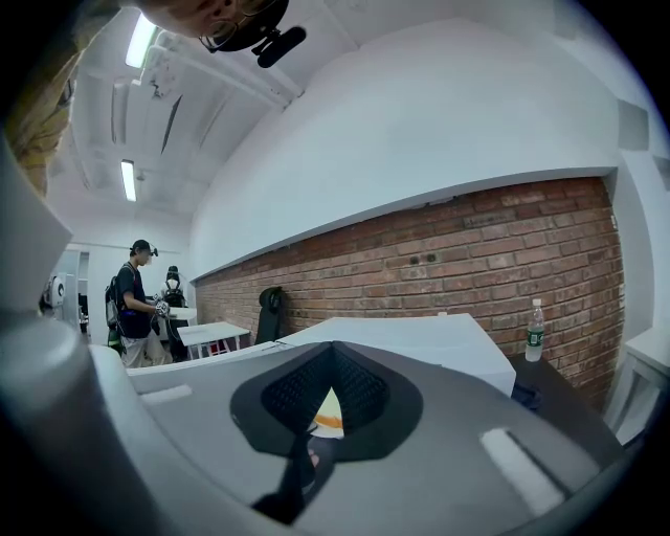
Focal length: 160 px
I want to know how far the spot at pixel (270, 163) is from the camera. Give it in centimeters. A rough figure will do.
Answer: 109
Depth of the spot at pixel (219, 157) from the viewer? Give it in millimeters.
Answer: 1822
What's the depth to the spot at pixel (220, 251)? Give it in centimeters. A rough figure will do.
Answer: 159
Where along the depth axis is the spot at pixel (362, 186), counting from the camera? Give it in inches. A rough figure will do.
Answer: 25
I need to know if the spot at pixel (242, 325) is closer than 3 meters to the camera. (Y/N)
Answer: Y
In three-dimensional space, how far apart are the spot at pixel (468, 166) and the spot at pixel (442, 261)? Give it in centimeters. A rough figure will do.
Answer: 38
